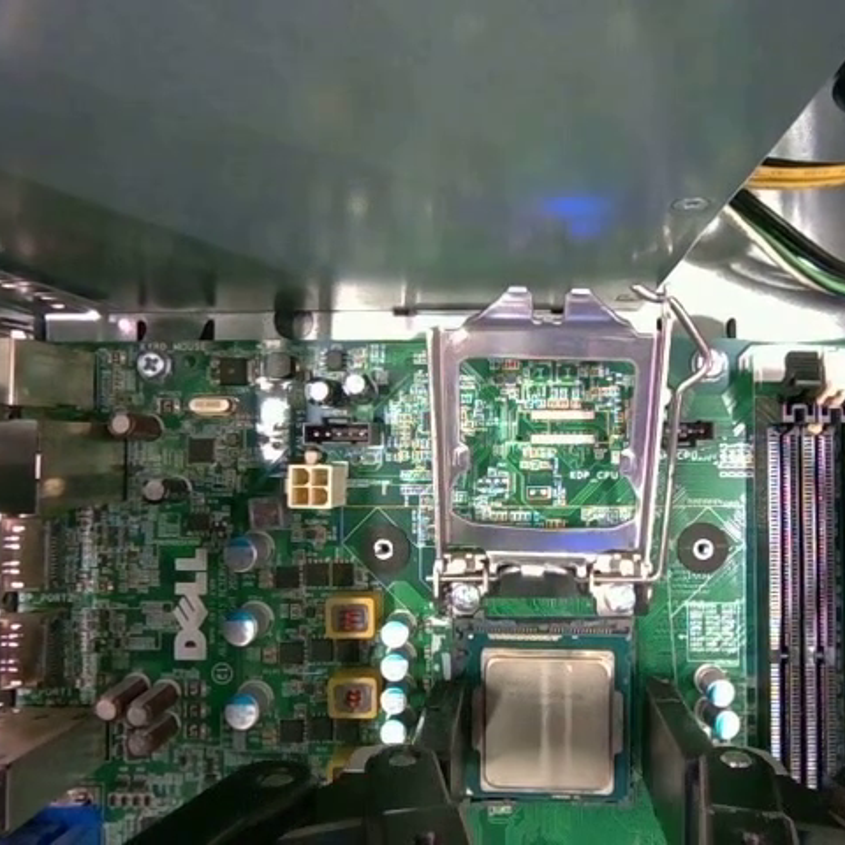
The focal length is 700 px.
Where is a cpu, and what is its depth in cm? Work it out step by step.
Location: (551, 705)
Edge pixels: (549, 648), (549, 794)
Span in pixels = 794 - 648 = 146 px
True span: about 3.4 cm
Distance from the camera = focal length * true span / span in pixels = 700 * 3.4 / 146 = 16.3 cm
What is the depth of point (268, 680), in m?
0.17
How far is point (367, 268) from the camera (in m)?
0.14
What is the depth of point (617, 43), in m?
0.06
